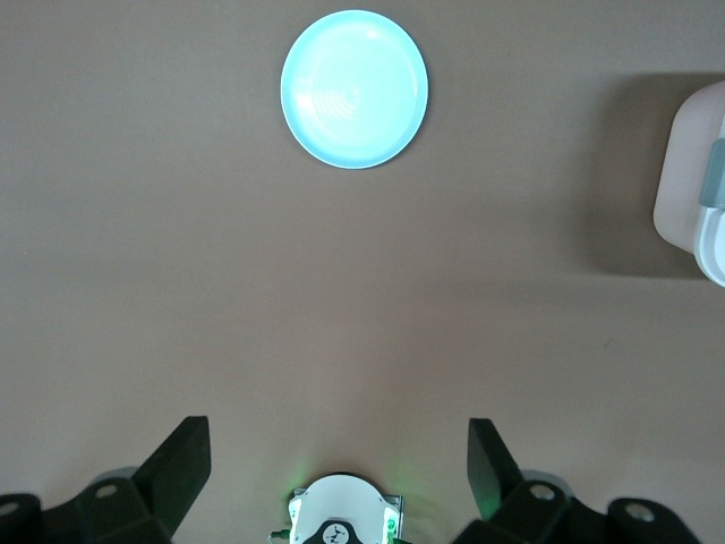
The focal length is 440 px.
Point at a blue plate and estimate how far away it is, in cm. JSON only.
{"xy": [354, 73], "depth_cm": 55.2}
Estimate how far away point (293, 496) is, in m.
0.755
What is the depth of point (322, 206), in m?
0.609
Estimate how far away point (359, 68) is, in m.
0.550
